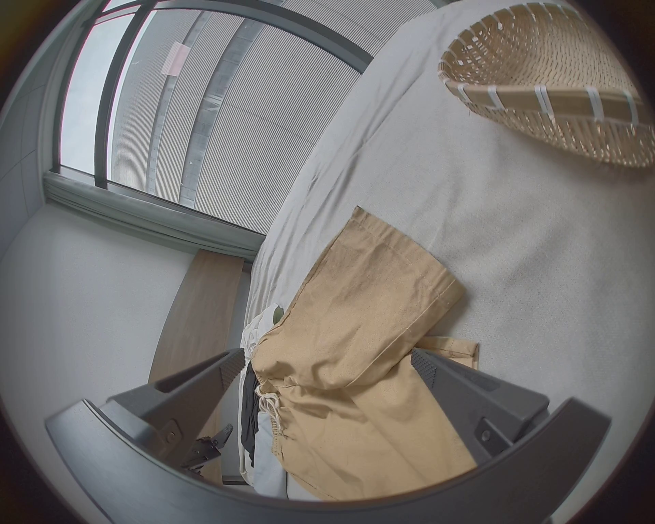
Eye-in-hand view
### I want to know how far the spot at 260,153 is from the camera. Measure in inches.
~38.4 in

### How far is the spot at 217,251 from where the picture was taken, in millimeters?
~1275 mm

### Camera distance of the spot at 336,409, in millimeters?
~193 mm

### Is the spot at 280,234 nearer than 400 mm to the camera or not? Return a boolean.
false

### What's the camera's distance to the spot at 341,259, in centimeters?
~31.2 cm

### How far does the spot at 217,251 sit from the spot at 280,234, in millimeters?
~790 mm

